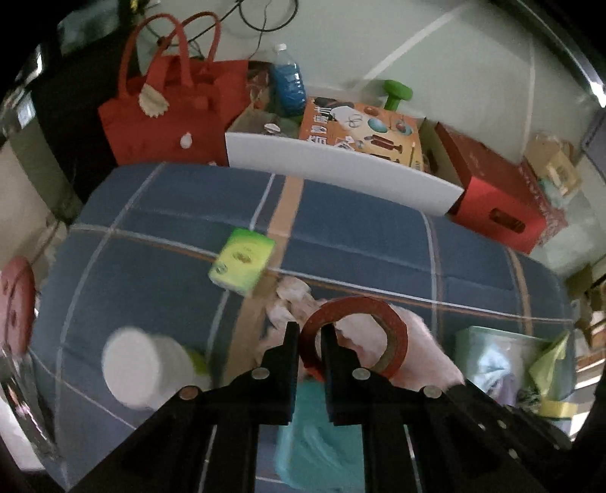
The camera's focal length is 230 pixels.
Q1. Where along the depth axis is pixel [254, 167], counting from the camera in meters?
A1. 0.352 meters

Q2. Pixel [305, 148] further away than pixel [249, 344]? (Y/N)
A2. Y

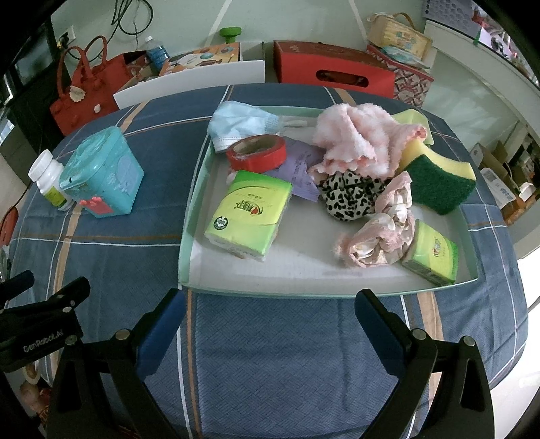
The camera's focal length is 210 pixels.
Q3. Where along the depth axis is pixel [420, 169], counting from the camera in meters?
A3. 0.149 meters

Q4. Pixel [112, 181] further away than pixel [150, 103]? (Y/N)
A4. N

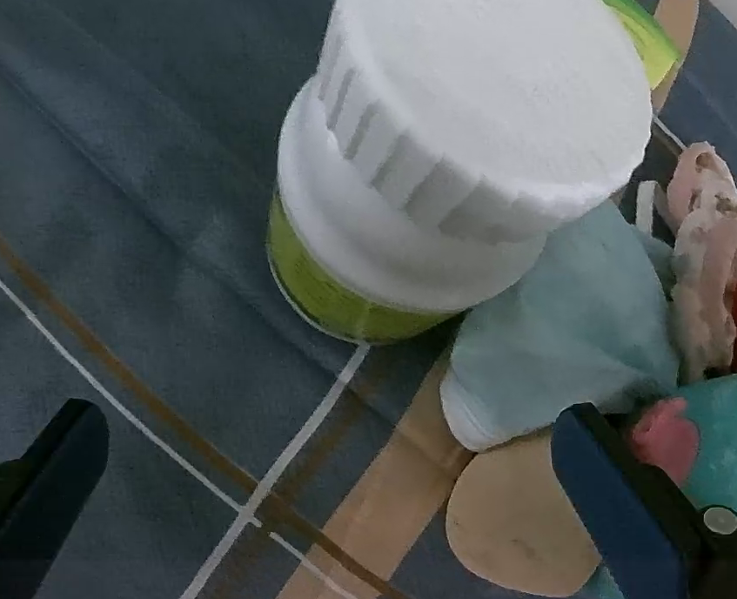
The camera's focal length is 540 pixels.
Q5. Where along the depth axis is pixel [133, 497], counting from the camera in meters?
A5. 0.127 meters

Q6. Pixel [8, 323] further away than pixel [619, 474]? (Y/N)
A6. Y

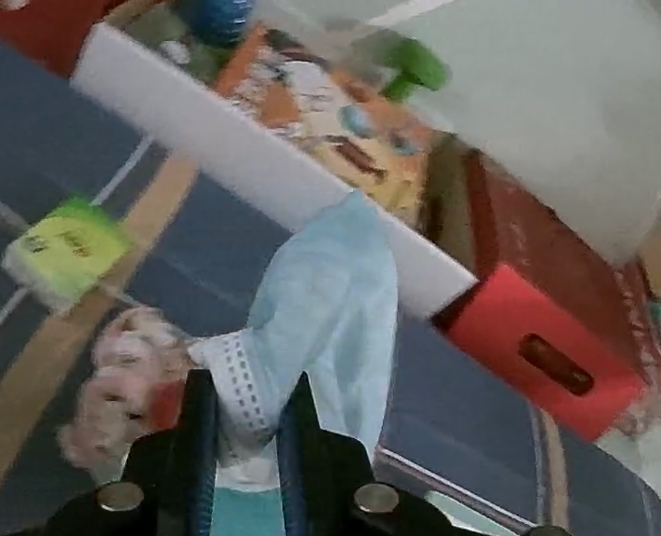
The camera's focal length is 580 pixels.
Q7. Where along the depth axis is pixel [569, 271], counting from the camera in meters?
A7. 0.716 meters

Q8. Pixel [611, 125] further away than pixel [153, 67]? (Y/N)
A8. Y

